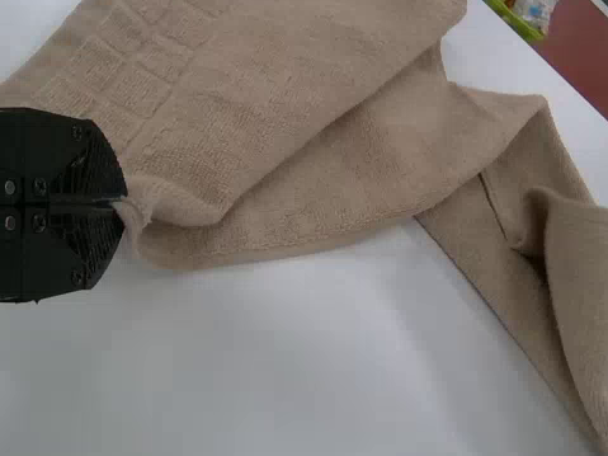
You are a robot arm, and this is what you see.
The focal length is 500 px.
Measure how far the spot at pixel (306, 296) and the spot at pixel (348, 222) are from each other. (Unit: centimeters) Round it. Reply in plain English. Between the spot at pixel (306, 296) and the spot at pixel (348, 222), the distance is 5cm.
Measure how far the spot at pixel (330, 385) and the spot at pixel (363, 302) are from each other. (Unit: centimeters) Round it. Reply in plain English. Between the spot at pixel (330, 385) and the spot at pixel (363, 302), the distance is 5cm.
Measure how far the spot at pixel (599, 137) and the spot at pixel (212, 356) are from each other. (Unit: centimeters) Round it. Reply in plain English. Between the spot at pixel (599, 137) and the spot at pixel (212, 356), the distance is 44cm.
Camera distance of the spot at pixel (348, 222)? (Unit: centimeters) Round it. Reply in plain English. The spot at pixel (348, 222) lies at roughly 31cm from the camera.
The spot at pixel (599, 137) or the spot at pixel (255, 447): which one is nearer the camera? Reply in plain English. In this photo, of the spot at pixel (599, 137) and the spot at pixel (255, 447), the one closer to the camera is the spot at pixel (255, 447).
